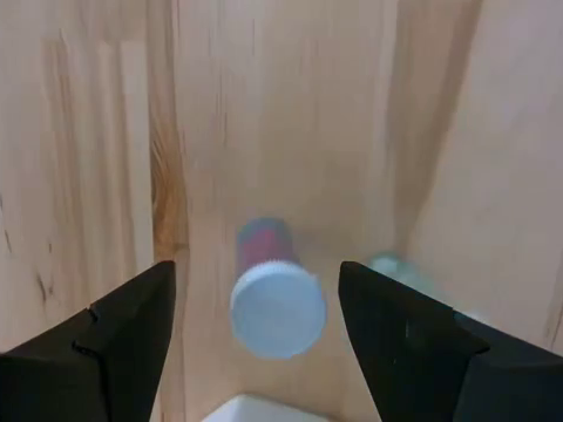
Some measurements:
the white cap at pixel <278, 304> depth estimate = 10 cm.
